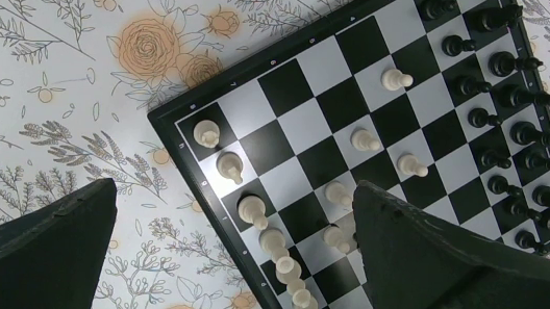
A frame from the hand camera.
Q1. A vertical line starts at the photo's centre and slides sideways. To cross the white pawn at pixel (409, 165) before reaching a side edge, which way should it slide, left or right?
A1. right

Q2. If I drag the small round-headed cream-white pawn at pixel (206, 131) straight away from the tiny cream-white pawn at pixel (394, 79), which way does it move in the image, left or right?
A2. left

Q3. Of the two ends of the x-interval covering the tiny cream-white pawn at pixel (394, 79) and the small round-headed cream-white pawn at pixel (206, 131), which, right or left, is set by the small round-headed cream-white pawn at pixel (206, 131)?
A3. left

Q4. If objects were handed over in order from the top of the image to the bottom, which of the white pawn at pixel (409, 165) or the tiny cream-white pawn at pixel (394, 79) would be handed over first?
A4. the tiny cream-white pawn

